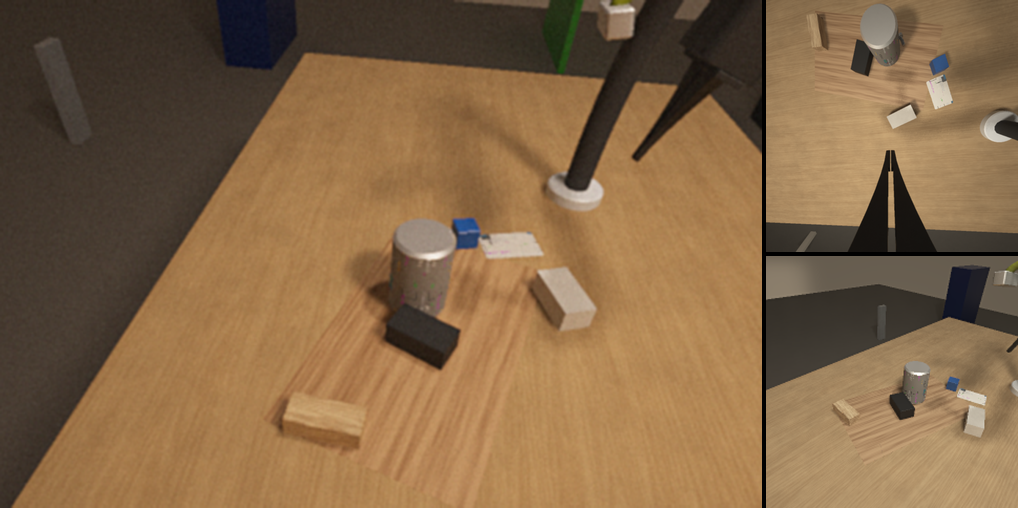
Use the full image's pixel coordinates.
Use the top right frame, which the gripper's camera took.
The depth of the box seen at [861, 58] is twenty-eight centimetres.
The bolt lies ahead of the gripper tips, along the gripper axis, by twenty-eight centimetres.
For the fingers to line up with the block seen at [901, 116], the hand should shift three centimetres to the right.
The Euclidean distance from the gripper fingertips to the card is twenty-seven centimetres.
